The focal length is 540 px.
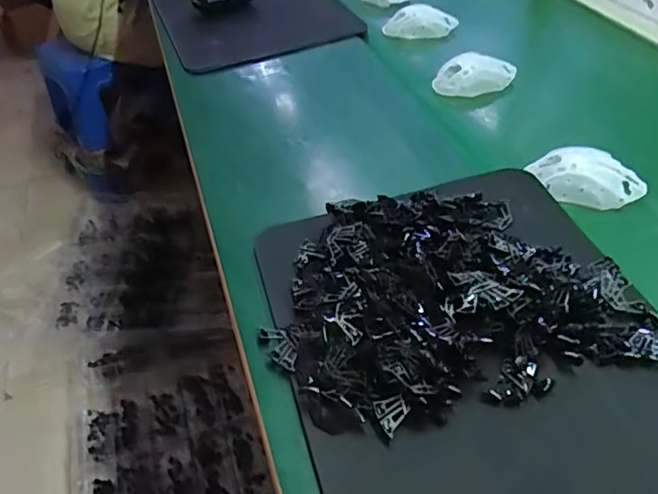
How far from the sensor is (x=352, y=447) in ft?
1.277

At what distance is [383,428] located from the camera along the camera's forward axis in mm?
383

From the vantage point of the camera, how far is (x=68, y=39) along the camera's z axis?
1.403m

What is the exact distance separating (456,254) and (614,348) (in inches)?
5.49

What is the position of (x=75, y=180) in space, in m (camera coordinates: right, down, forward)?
(-0.795, -0.207, 1.696)

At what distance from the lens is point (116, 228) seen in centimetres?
150.6

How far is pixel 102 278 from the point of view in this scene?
134.5 cm

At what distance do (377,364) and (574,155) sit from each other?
34.1 cm

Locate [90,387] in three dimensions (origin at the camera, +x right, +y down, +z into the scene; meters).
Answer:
(-0.535, 0.316, 1.212)

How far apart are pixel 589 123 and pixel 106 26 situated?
4.102 feet

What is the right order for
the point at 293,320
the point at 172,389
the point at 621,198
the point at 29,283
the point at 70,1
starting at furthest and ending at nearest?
1. the point at 29,283
2. the point at 70,1
3. the point at 172,389
4. the point at 621,198
5. the point at 293,320

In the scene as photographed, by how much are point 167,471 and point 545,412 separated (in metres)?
0.899

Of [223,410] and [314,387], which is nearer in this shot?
[314,387]

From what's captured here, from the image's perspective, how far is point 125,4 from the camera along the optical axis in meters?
1.454

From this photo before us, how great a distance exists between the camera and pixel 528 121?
3.960 feet

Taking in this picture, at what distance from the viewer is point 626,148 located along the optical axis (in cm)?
120.1

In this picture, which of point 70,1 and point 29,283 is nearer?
point 70,1

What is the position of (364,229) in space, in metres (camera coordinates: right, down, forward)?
(0.033, -0.016, 0.503)

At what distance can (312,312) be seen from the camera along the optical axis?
0.452 metres

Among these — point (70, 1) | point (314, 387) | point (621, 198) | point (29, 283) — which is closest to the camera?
point (314, 387)

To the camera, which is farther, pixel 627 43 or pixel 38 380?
pixel 38 380

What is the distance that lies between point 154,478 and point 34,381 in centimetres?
41.8

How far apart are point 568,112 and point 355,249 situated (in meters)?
0.902
